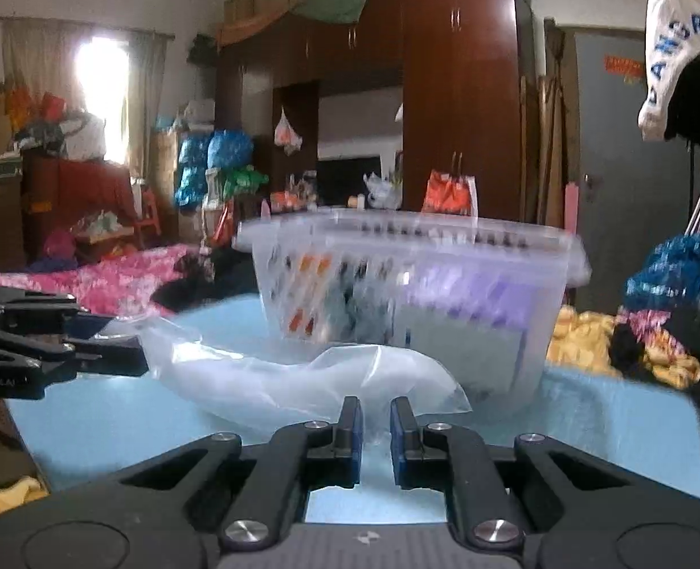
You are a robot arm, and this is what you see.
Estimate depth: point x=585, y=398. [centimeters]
31.9 cm

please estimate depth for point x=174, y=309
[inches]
51.8 in

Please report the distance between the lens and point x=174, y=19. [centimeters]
337.1 cm

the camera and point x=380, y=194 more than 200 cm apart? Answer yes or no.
yes

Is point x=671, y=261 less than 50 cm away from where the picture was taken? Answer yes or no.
no

